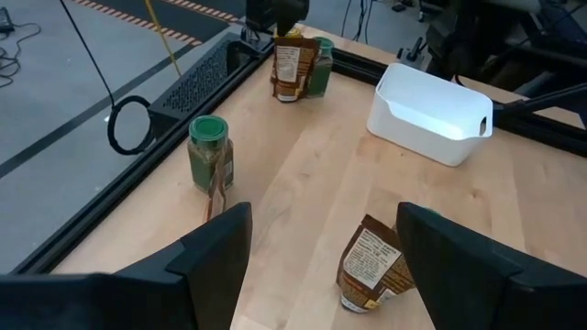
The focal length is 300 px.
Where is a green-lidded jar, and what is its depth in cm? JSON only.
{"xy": [208, 143], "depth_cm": 33.4}
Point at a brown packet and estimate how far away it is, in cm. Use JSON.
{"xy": [373, 276], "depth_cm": 29.6}
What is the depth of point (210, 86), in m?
1.029
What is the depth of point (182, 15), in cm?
255.8
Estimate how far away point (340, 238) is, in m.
0.393
